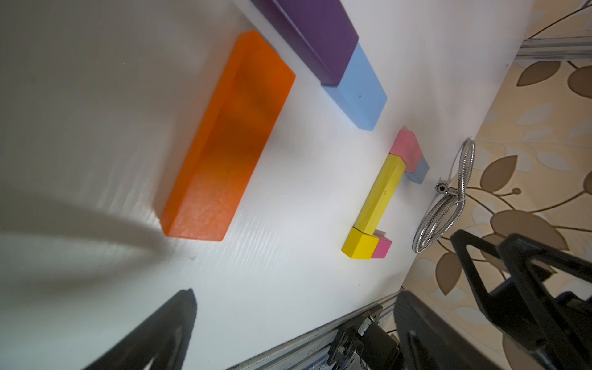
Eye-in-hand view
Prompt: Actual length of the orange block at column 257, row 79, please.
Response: ~8.9cm

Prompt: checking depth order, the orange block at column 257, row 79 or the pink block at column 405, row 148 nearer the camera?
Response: the orange block

